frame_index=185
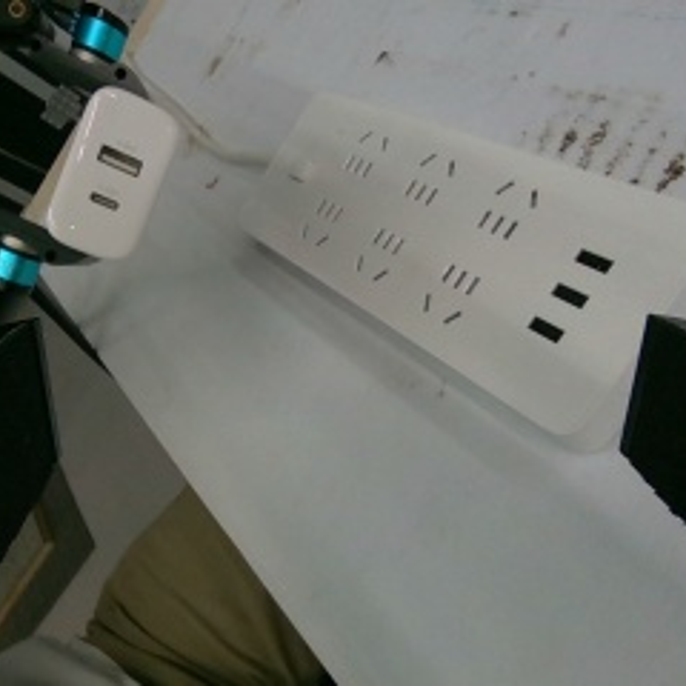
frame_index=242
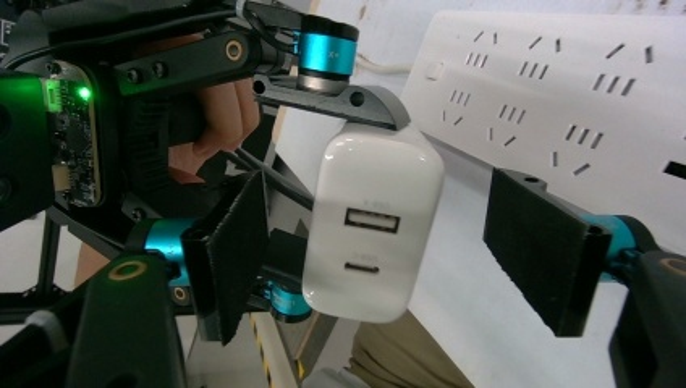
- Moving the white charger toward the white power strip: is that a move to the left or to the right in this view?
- right
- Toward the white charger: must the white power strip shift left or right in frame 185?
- left
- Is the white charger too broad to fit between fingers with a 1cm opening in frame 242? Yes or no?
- yes
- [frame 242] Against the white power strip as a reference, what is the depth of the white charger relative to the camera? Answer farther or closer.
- closer
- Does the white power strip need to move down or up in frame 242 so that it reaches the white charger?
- down
